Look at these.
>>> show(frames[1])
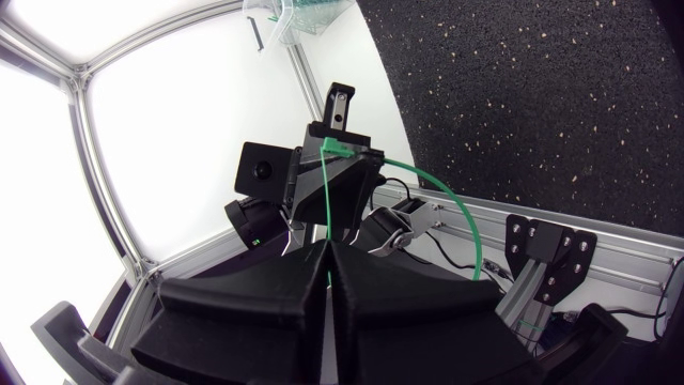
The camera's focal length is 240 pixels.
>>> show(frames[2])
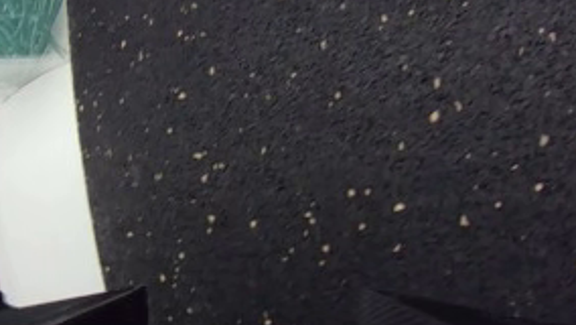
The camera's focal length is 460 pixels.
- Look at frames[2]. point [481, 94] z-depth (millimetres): 244
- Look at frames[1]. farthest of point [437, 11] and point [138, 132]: point [138, 132]
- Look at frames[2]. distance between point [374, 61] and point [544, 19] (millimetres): 108
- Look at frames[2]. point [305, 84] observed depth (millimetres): 302
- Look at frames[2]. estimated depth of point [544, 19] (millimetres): 221
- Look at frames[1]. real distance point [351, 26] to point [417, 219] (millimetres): 443
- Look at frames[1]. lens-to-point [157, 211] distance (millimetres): 610
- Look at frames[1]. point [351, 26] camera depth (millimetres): 474
